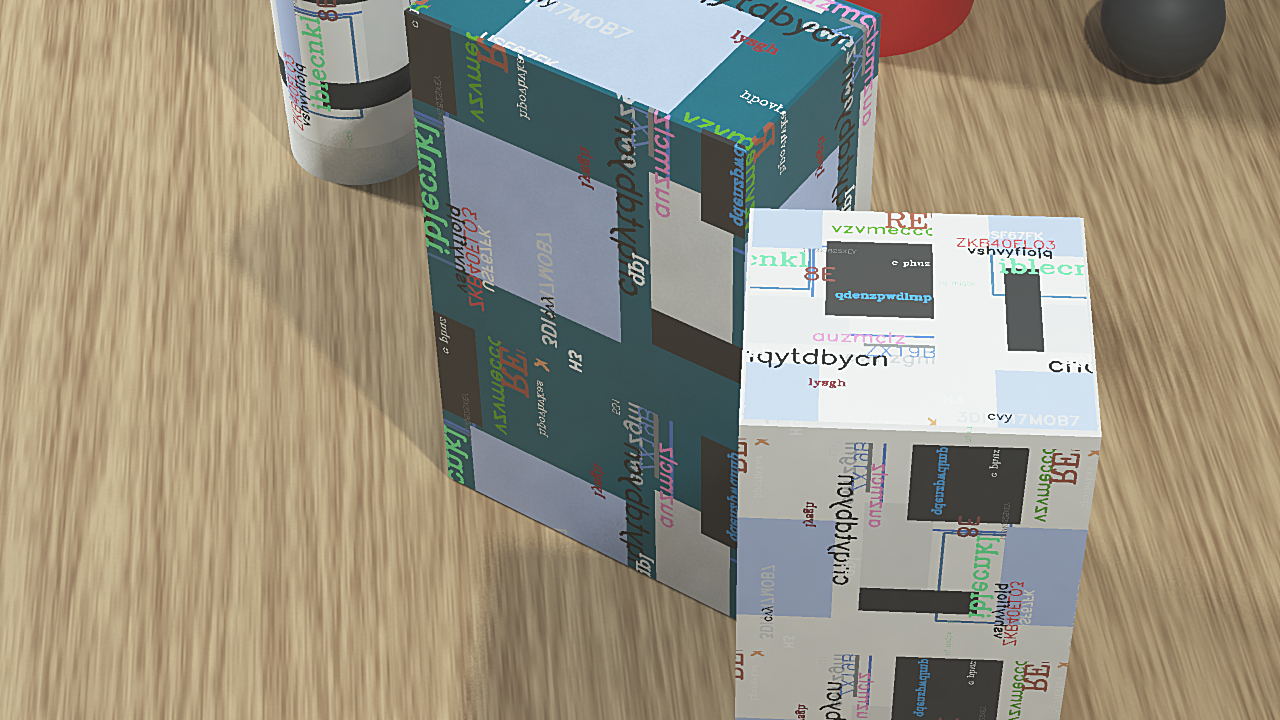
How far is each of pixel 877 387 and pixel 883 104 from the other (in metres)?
0.377

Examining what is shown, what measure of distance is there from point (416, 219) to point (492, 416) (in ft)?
0.422

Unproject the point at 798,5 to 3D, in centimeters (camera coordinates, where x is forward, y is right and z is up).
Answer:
(63.7, 3.8, 8.4)

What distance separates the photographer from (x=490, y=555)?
0.732 m

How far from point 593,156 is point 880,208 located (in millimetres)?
218

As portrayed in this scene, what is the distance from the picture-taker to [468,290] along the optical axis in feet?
2.272

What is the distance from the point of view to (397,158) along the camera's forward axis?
2.761ft

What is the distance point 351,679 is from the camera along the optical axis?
70.2 centimetres

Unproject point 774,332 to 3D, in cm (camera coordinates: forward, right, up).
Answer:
(51.4, 2.6, 0.5)

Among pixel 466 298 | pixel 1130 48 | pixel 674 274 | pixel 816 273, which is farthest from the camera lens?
pixel 1130 48

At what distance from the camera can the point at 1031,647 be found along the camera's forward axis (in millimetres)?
537

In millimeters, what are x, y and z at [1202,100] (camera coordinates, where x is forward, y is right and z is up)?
(867, 182, 84)

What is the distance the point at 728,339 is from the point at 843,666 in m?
0.121

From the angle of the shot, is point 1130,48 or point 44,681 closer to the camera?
point 44,681

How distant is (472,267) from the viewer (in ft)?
2.249

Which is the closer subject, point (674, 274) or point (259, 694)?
point (674, 274)

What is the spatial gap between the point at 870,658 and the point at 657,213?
0.136m

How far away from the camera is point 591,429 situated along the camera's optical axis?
699mm

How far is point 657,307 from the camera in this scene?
65.2 centimetres

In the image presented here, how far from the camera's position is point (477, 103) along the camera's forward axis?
2.113 ft

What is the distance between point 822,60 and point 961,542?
14.9cm

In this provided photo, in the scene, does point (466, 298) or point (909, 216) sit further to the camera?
point (466, 298)

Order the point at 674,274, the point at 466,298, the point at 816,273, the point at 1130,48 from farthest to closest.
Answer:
the point at 1130,48, the point at 466,298, the point at 674,274, the point at 816,273
